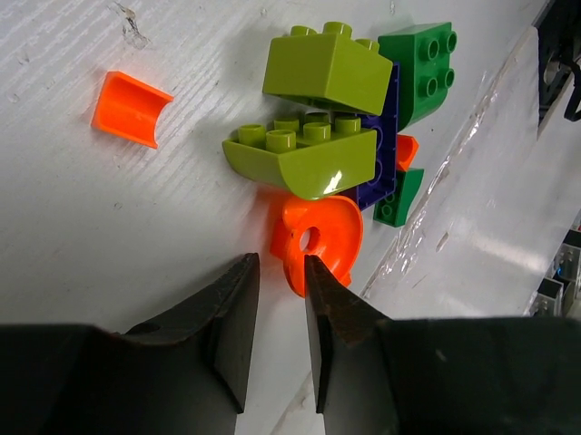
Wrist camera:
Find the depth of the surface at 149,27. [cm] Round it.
The surface at 149,27 sits about 10 cm away.
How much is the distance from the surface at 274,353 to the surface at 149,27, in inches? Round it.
My estimate is 6 in.
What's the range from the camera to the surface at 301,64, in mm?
115 mm, roughly.
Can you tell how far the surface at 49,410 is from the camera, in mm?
Roughly 30 mm from the viewpoint.
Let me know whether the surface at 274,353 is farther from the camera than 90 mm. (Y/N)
Y.
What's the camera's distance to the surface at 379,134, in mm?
About 166 mm from the camera.
